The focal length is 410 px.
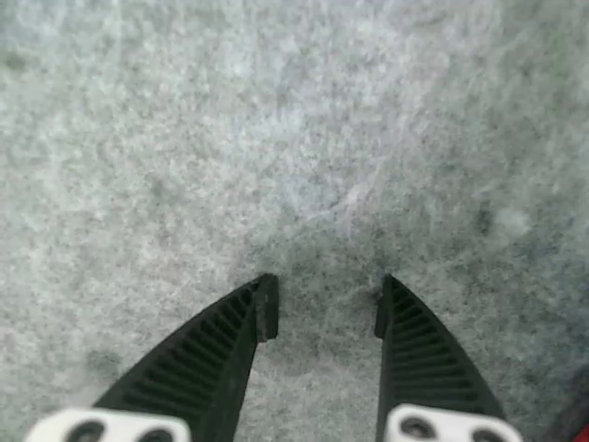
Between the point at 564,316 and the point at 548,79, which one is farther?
the point at 564,316

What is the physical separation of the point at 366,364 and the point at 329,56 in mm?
86

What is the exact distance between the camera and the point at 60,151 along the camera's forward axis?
10.0cm

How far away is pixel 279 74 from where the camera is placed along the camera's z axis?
97mm

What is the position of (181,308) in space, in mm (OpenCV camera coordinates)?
(-34, 24, 115)

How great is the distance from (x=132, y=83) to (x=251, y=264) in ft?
0.173

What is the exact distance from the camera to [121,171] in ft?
0.336

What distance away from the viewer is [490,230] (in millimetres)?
112

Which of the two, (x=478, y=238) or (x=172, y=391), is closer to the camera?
(x=172, y=391)

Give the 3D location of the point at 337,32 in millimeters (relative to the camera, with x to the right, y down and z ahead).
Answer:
(8, -43, 95)

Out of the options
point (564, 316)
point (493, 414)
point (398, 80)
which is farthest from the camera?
point (564, 316)

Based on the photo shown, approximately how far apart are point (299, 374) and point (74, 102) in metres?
0.094

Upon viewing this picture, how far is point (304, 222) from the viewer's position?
10.9 cm

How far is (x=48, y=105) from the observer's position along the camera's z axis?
0.318ft

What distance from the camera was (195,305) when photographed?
11.5 centimetres

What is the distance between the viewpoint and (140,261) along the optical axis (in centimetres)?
11.0

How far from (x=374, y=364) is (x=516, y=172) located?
6.7 cm

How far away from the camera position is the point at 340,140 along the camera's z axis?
10.3 cm

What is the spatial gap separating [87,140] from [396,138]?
0.245ft

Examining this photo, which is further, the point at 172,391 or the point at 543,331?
the point at 543,331

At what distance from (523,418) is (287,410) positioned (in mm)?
76

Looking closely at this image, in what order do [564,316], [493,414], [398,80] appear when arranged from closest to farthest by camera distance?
[493,414]
[398,80]
[564,316]

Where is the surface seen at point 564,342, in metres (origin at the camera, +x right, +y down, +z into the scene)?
(0.078, 0.036, 0.125)
